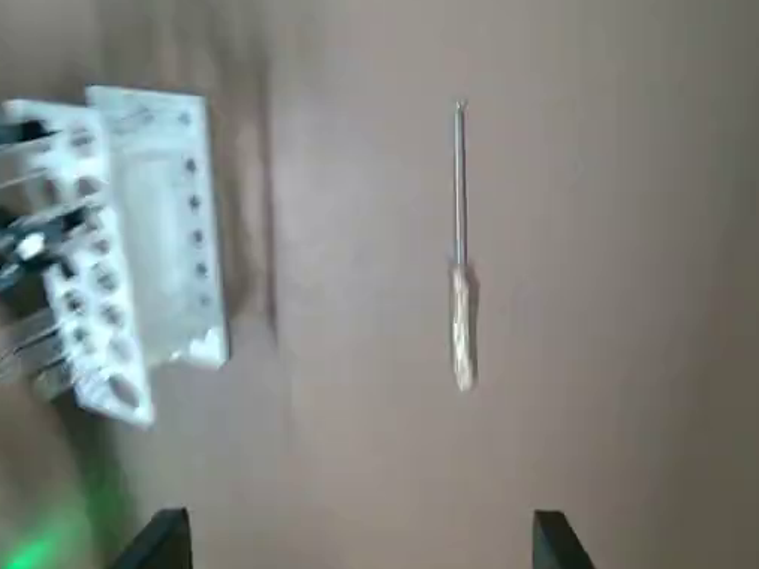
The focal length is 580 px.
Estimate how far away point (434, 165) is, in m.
0.362
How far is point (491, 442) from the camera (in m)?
0.432
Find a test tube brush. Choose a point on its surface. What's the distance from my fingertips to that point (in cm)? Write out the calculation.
Where the fingertips would meet: at (366, 517), depth ≈ 15.6 cm
Test tube brush: at (460, 261), depth ≈ 38.1 cm
Ahead = object depth - fingertip depth = 38.1 - 15.6 = 22.5 cm
Right of the fingertips ≈ 4.9 cm
Down from the fingertips ≈ -8.9 cm
Total distance = sqrt(ahead^2 + right^2 + down^2) = sqrt(22.5^2 + 4.9^2 + (-8.9)^2) = 24.7 cm
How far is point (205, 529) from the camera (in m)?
0.617
